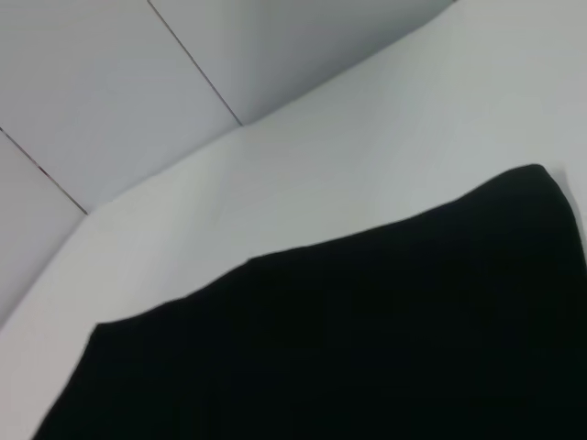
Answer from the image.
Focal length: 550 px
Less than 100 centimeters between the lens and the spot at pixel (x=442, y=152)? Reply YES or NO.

YES

